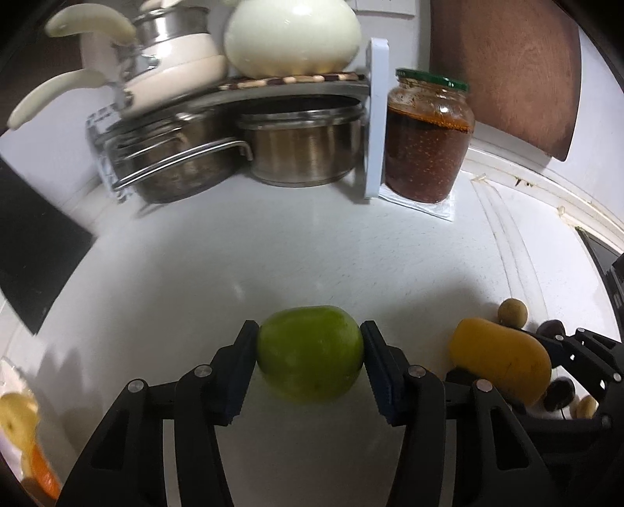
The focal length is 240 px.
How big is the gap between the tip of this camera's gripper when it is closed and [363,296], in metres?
0.057

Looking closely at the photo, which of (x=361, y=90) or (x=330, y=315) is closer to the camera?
(x=330, y=315)

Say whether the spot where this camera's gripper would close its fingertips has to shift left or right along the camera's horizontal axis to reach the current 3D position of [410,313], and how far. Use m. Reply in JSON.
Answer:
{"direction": "right", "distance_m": 0.072}

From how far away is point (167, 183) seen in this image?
0.258 meters

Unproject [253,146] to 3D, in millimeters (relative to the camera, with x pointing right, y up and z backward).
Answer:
(-64, 136, -246)

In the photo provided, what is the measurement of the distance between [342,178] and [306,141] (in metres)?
0.076

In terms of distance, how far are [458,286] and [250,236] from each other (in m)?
0.191

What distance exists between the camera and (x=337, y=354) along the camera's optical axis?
0.292ft

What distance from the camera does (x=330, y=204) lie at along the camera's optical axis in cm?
25.0

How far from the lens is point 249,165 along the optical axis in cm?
33.0

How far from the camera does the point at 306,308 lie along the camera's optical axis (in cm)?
10.3

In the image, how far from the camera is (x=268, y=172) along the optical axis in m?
0.270

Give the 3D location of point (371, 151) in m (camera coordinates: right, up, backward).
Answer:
(0.054, 0.099, -0.187)

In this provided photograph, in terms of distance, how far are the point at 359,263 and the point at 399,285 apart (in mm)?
37

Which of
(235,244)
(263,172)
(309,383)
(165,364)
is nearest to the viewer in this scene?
(309,383)

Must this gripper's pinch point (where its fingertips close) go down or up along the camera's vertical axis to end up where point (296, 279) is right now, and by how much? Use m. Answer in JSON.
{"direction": "up", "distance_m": 0.024}

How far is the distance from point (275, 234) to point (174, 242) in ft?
0.365

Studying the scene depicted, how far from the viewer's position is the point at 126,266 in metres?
0.206

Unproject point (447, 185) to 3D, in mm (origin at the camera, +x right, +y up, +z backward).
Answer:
(155, 90, -226)

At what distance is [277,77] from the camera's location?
0.190 metres

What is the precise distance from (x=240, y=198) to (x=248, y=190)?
18mm

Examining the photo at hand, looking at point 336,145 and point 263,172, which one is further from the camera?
point 263,172

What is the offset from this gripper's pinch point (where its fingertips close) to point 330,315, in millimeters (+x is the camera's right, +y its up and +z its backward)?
(9, 14, 32)

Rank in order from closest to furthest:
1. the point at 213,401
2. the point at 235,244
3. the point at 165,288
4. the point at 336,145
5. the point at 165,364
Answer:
the point at 213,401, the point at 165,364, the point at 165,288, the point at 235,244, the point at 336,145

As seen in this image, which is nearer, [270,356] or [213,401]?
[213,401]

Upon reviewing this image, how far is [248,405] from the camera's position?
0.395ft

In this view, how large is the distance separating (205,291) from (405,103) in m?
0.247
